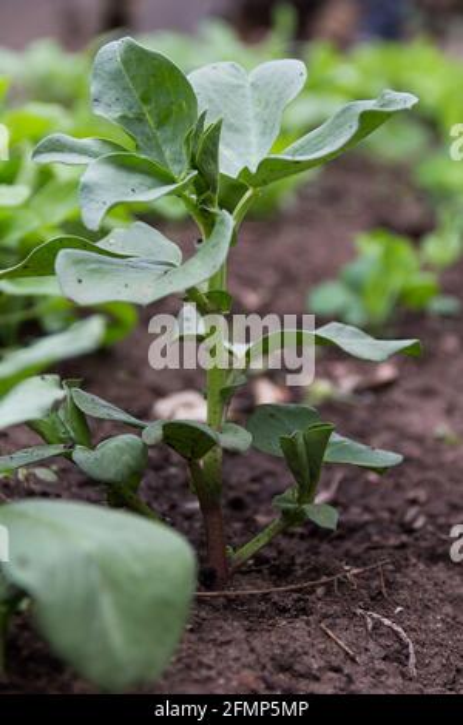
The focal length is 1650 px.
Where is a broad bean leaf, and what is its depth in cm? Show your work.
Pixel: (331, 338)
Edges: (239, 352), (420, 344)
Apparent size = √((420 - 239)² + (352 - 344)²) = 181 px
True size ≈ 6.0 cm
Distance = focal length · true size / apparent size = 1650 · 6.0 / 181 = 54.7 cm
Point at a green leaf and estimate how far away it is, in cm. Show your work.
Pixel: (141, 272)
Edges: (62, 287), (226, 255)
Apparent size = √((226 - 62)² + (287 - 255)²) = 167 px
True size ≈ 5.2 cm
Distance = focal length · true size / apparent size = 1650 · 5.2 / 167 = 51.4 cm
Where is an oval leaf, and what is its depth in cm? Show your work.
Pixel: (331, 138)
Edges: (246, 182), (411, 94)
Apparent size = √((411 - 246)² + (182 - 94)²) = 187 px
True size ≈ 6.1 cm
Distance = focal length · true size / apparent size = 1650 · 6.1 / 187 = 53.8 cm
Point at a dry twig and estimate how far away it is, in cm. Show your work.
Pixel: (292, 586)
Edges: (198, 597), (388, 562)
Apparent size = √((388 - 198)² + (597 - 562)²) = 193 px
True size ≈ 6.8 cm
Distance = focal length · true size / apparent size = 1650 · 6.8 / 193 = 58.1 cm
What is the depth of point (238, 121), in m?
0.582
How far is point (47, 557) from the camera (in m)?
0.454
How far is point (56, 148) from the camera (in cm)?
54.2
